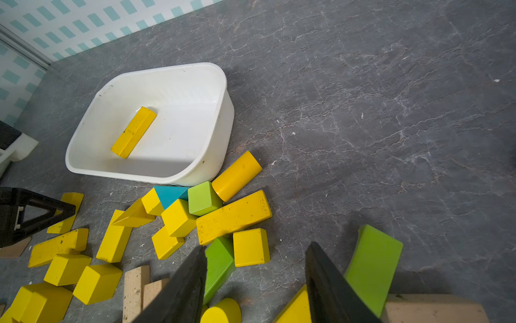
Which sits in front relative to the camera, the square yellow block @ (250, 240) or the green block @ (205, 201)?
The square yellow block

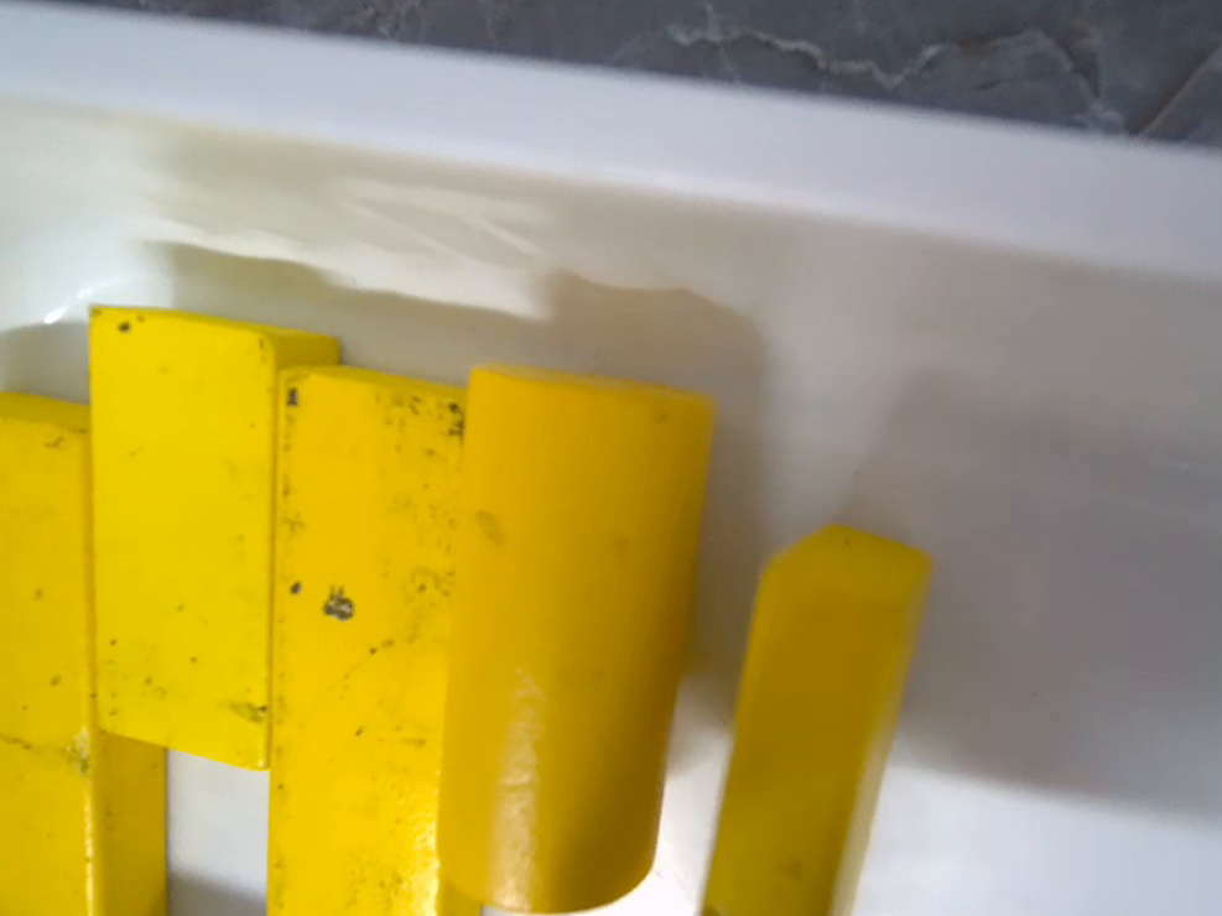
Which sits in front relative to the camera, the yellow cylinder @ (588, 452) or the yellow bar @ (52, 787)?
The yellow cylinder

